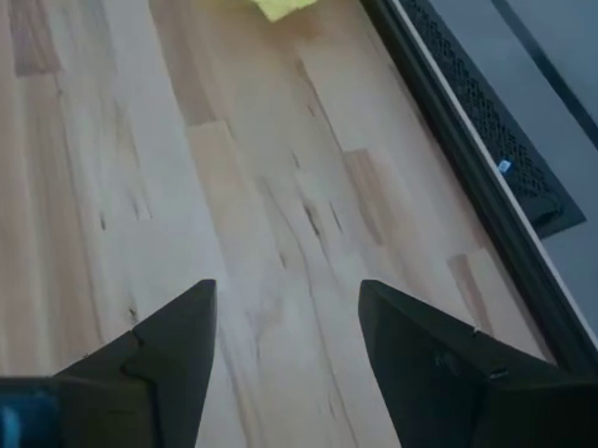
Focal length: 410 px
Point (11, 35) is 0 inches above the work surface.
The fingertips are 8 inches off the work surface.
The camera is 12 inches above the work surface.
